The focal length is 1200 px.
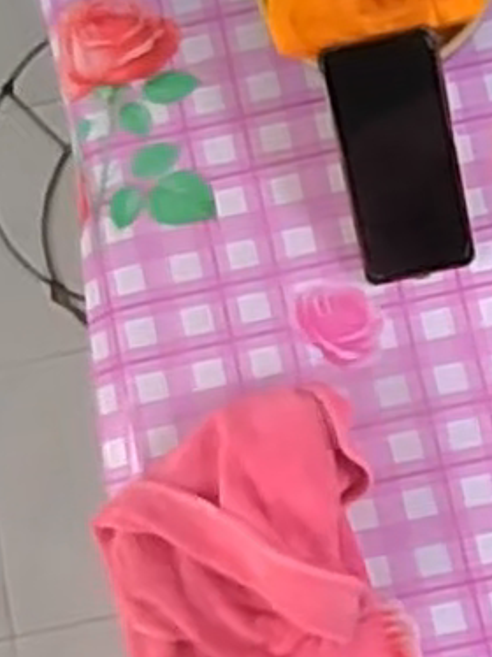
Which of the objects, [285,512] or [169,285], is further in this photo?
[169,285]

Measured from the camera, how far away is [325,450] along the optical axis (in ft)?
2.507

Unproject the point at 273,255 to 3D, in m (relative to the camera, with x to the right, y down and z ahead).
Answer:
(0.019, -0.050, 0.821)

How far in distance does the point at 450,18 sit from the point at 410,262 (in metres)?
0.159

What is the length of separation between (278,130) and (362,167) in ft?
0.291

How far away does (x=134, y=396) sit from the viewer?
0.821 meters

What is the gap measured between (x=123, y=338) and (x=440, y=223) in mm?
228

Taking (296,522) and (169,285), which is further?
(169,285)

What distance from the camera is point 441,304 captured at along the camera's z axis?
31.64 inches

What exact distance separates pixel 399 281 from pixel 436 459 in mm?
121

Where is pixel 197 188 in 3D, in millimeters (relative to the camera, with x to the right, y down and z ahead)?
(-33, -97, 836)

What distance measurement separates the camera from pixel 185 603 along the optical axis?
763mm

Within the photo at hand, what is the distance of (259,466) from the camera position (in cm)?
75.9

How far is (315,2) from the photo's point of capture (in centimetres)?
74.0

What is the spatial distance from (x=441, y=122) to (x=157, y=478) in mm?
291

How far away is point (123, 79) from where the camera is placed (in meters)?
0.850

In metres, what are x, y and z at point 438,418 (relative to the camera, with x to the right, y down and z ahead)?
(0.128, 0.060, 0.794)

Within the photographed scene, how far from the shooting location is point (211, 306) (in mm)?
818

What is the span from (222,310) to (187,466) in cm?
11.3

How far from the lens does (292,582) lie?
2.456ft
